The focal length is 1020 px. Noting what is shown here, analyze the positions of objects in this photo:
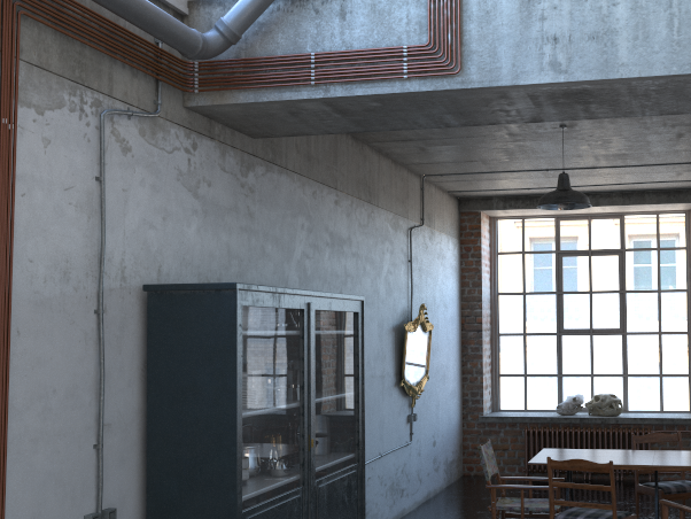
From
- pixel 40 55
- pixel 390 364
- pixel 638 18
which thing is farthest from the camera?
pixel 390 364

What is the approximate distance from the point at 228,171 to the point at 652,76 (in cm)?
295

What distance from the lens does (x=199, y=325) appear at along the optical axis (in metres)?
5.74

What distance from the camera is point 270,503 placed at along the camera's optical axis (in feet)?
20.0

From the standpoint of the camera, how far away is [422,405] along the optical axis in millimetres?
12043

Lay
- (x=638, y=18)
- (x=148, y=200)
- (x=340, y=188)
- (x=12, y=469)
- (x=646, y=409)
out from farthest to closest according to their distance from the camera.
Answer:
(x=646, y=409)
(x=340, y=188)
(x=148, y=200)
(x=638, y=18)
(x=12, y=469)

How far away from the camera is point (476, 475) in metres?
14.0

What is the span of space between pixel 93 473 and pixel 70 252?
1.16 meters

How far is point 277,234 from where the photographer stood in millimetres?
7860

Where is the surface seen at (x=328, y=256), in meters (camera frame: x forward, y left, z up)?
(8.98, 0.14, 0.02)

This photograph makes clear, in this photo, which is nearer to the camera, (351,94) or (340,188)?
(351,94)

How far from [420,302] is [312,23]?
6.25 meters

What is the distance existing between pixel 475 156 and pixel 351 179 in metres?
1.89

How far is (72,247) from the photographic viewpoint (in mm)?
5279

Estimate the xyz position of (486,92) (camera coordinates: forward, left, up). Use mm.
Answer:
(5991, -832, 988)

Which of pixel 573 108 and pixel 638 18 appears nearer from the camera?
pixel 638 18

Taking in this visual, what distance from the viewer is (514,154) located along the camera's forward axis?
1078cm

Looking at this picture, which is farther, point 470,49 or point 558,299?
point 558,299

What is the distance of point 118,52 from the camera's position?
223 inches

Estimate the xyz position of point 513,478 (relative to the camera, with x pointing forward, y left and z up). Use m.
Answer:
(9.25, -1.55, -2.02)

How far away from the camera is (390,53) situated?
6052 millimetres

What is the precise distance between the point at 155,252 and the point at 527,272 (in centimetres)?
951

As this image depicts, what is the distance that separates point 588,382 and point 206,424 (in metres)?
9.75
